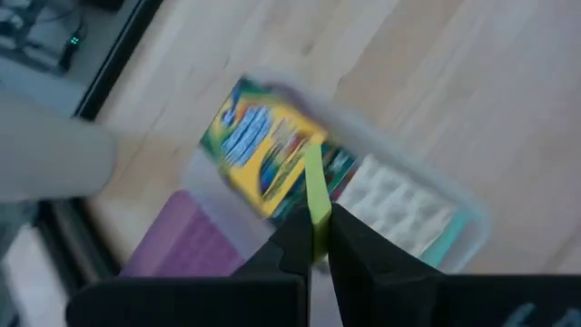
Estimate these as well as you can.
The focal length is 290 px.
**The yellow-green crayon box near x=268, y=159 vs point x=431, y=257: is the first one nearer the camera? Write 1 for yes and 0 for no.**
0

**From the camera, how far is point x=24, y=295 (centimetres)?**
Approximately 40.2cm.

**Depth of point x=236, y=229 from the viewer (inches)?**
Approximately 9.1in.

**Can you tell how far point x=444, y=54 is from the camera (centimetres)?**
Approximately 22.7cm.

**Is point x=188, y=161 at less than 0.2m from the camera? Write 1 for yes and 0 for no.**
0

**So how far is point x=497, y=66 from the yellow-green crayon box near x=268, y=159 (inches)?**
Approximately 7.0in.

